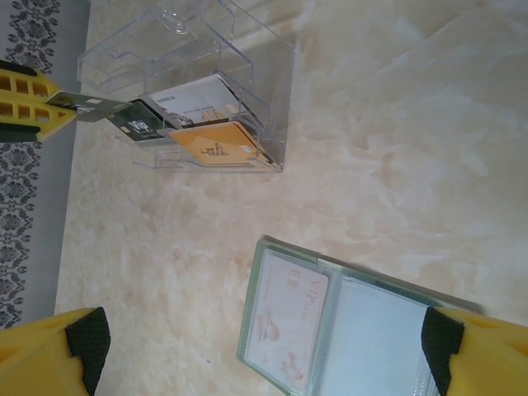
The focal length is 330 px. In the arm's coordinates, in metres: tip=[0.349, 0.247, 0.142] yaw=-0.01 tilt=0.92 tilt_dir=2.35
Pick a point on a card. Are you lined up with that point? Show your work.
Card: at (87, 104)
Going straight down, the gripper lands at: (416, 285)
Error right in the image ≈ -0.222 m
Error up in the image ≈ 0.145 m
Image right, in the arm's axes = (cos(yaw), sin(yaw)) = (cos(-0.01), sin(-0.01)) = (1.000, -0.010)
Image up, in the arm's axes = (-sin(yaw), cos(yaw)) = (0.010, 1.000)
Move = error right × image right + error up × image up = -0.222 × (1.000, -0.010) + 0.145 × (0.010, 1.000) = (-0.221, 0.147) m
New position = tip + move = (0.349, 0.247) + (-0.221, 0.147) = (0.128, 0.394) m
Length of the move = √((-0.221)² + 0.147²) = 0.265 m
Lined up (within 0.02 m)? 0.265 ≥ 0.02, so no
